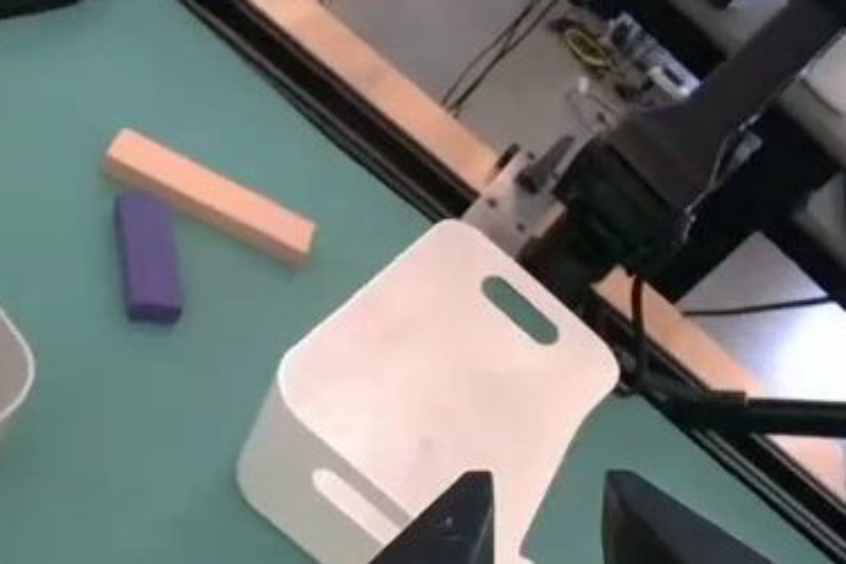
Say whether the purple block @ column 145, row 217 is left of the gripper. yep
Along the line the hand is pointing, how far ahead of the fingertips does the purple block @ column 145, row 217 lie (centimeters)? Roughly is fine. approximately 29 centimeters
